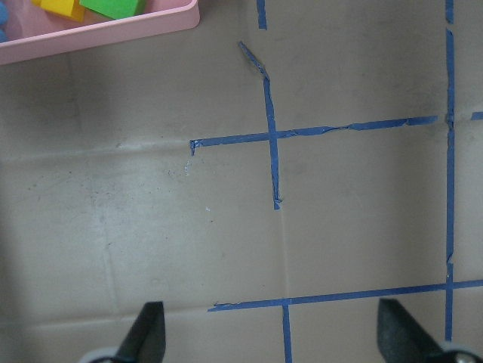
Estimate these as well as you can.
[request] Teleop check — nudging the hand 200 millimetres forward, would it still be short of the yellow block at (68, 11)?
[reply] yes
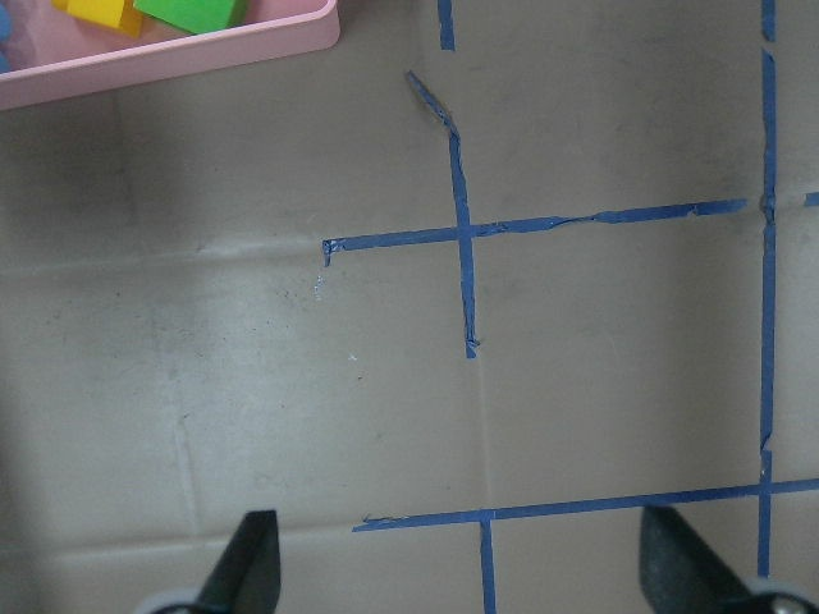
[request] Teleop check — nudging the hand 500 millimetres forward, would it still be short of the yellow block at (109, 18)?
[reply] no
